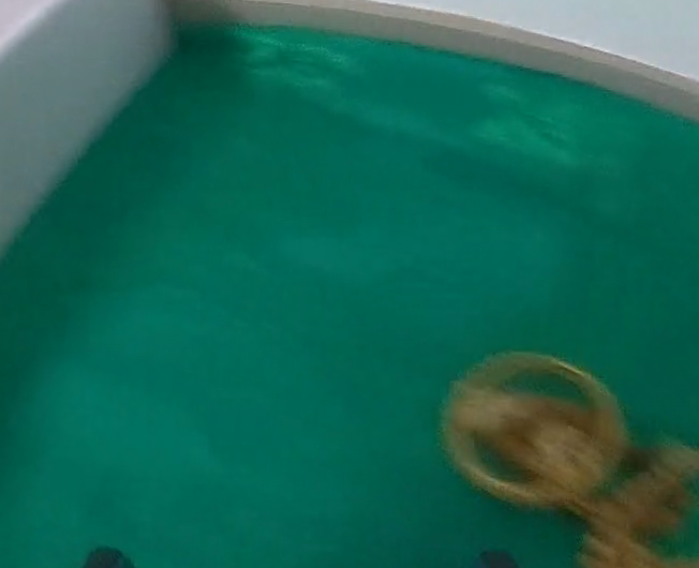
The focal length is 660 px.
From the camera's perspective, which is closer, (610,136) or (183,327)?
(183,327)

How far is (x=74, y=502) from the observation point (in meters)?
0.250

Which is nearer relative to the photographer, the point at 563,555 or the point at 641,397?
the point at 563,555

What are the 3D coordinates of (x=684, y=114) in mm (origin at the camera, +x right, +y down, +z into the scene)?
(191, -102, 334)

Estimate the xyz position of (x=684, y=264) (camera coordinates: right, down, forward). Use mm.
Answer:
(171, -15, 306)

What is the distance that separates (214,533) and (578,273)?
20.4cm

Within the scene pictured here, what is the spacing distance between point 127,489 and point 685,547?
0.229 metres

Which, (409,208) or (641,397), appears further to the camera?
(409,208)

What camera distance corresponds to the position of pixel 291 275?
0.318 m

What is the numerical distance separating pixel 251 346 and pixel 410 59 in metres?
0.211

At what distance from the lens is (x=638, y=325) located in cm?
28.5

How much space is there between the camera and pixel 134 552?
0.234m

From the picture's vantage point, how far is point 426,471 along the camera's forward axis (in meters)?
0.249

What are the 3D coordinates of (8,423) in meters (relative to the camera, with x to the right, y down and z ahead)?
(-0.162, 0.063, 0.277)

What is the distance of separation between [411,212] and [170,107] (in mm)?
193

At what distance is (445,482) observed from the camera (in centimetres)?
24.5

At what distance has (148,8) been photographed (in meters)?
0.438

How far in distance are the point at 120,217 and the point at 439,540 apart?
249 millimetres

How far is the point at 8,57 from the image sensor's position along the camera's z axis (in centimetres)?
32.5

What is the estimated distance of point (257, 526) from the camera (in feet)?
0.785

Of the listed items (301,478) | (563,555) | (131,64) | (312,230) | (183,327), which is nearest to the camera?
(563,555)

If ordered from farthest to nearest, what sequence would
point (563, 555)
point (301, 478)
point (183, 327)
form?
point (183, 327), point (301, 478), point (563, 555)

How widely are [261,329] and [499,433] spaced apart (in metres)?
0.117
